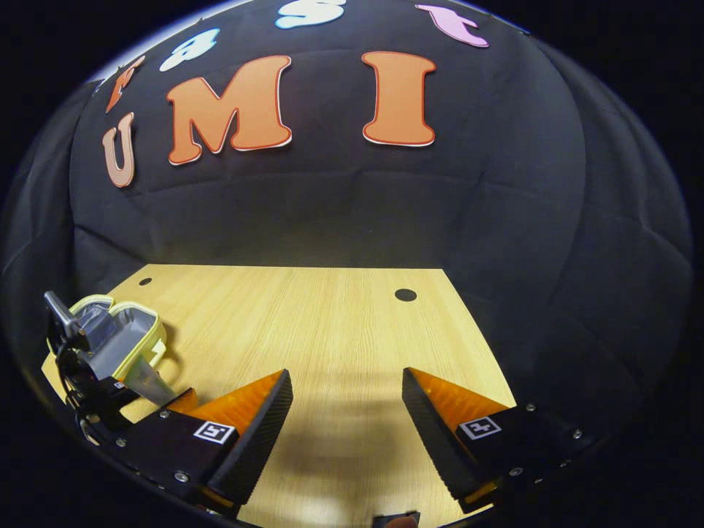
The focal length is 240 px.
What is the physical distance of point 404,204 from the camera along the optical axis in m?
0.55

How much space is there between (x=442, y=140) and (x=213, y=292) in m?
0.71

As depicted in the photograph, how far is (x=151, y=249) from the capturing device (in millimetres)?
624

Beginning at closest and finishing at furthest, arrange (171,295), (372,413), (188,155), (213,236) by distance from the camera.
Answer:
(372,413) < (188,155) < (171,295) < (213,236)

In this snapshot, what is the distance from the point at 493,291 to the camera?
0.61 meters

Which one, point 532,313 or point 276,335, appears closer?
point 276,335

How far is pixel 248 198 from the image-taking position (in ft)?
1.75

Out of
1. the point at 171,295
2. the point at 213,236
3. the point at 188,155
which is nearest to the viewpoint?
the point at 188,155

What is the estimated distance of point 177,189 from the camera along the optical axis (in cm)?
49.8

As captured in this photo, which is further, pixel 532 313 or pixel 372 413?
pixel 532 313

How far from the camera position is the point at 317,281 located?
60.1 cm

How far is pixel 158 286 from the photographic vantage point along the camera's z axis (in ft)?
1.78

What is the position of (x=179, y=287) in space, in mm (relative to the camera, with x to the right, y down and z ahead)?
(-507, 74, 553)

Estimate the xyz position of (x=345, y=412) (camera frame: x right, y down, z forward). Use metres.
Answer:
(-0.007, 0.238, 0.271)

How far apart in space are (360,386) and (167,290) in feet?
2.00

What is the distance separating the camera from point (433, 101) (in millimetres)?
378

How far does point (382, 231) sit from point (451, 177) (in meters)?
0.24

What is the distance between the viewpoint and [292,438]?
0.733 feet

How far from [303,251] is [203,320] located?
335mm

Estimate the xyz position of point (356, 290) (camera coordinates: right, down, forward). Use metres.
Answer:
(0.012, 0.072, 0.570)

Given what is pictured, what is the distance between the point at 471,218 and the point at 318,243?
420 mm

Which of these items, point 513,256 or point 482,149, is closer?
point 482,149

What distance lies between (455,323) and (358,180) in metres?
0.42
